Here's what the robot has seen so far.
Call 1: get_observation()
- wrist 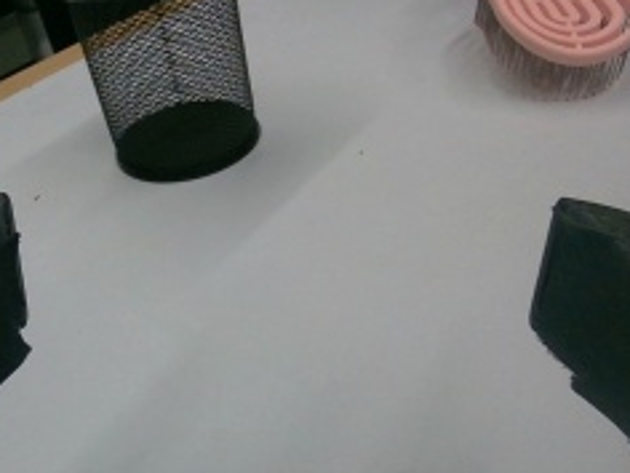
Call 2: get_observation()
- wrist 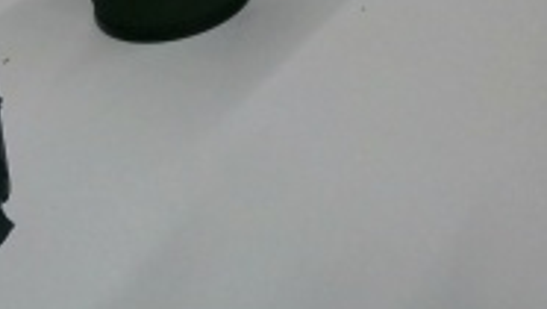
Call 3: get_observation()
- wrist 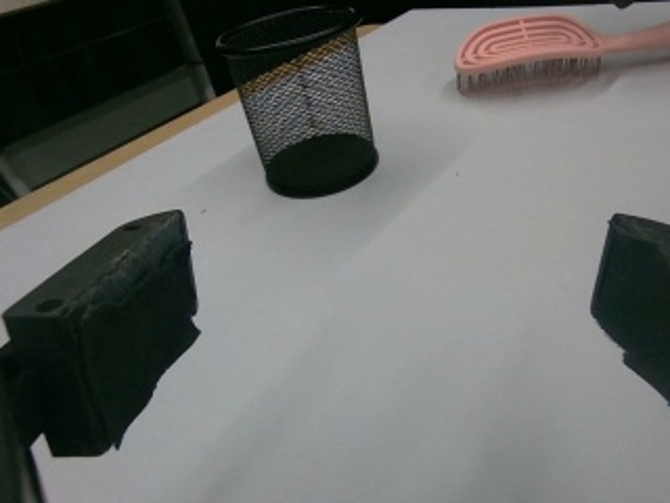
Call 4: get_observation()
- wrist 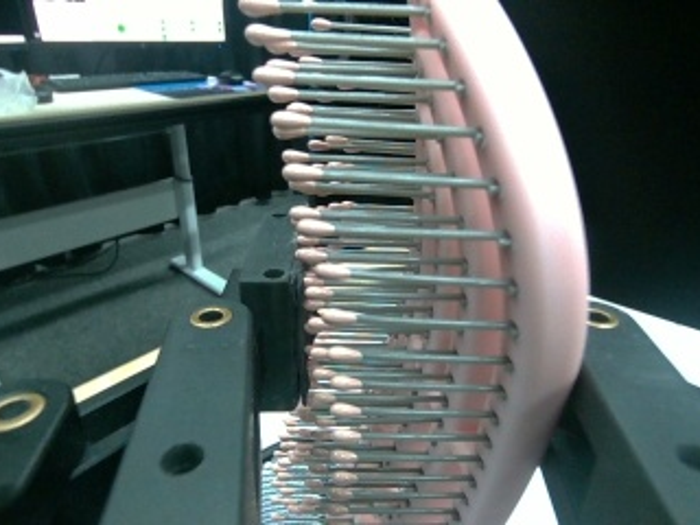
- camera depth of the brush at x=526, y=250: 62 mm
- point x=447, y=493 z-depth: 88 mm
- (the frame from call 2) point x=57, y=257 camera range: 208 mm
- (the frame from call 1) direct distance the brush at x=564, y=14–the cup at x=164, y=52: 212 mm
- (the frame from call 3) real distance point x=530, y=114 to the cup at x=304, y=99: 184 mm
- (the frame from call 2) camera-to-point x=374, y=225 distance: 202 mm
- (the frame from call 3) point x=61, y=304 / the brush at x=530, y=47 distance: 410 mm
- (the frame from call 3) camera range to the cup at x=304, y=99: 269 mm
